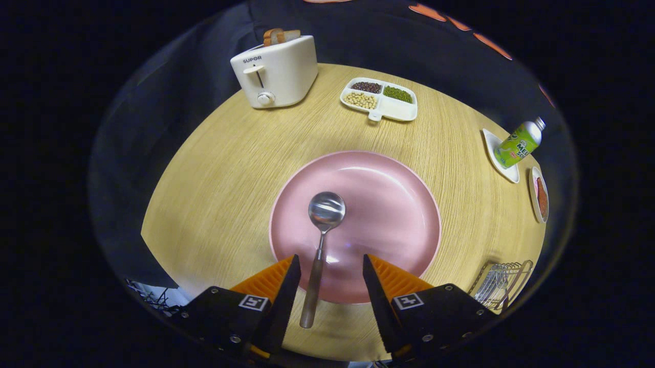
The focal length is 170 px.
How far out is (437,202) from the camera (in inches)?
8.41

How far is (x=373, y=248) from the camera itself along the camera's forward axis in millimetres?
188

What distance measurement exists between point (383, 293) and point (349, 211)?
133 mm

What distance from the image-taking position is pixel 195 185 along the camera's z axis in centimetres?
23.6

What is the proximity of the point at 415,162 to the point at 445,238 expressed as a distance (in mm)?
145

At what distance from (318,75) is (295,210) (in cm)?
44.0

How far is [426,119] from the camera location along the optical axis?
0.288 metres

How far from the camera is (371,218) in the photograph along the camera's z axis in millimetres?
202

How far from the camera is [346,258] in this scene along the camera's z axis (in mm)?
185

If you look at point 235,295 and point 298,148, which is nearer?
point 235,295

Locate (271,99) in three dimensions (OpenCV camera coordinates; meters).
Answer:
(-0.113, -0.197, 0.256)

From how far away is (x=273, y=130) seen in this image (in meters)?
0.276

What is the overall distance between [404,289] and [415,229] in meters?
0.126

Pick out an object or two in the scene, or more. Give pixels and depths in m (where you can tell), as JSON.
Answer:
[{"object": "green bottle", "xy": [518, 144]}, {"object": "metal spoon", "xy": [321, 240], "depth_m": 0.180}, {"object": "wire cutlery holder", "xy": [504, 283]}, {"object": "white toaster", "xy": [276, 73], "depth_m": 0.198}, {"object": "round wooden table", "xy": [231, 168], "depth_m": 0.246}, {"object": "pink plate", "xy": [388, 204], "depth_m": 0.207}]

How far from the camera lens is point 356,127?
275 millimetres

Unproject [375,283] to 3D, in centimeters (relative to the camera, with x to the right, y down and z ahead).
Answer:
(3.1, 7.7, 10.0)

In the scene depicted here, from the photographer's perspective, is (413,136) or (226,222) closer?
(226,222)

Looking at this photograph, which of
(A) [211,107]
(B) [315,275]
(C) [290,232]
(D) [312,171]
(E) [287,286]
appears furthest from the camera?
(A) [211,107]
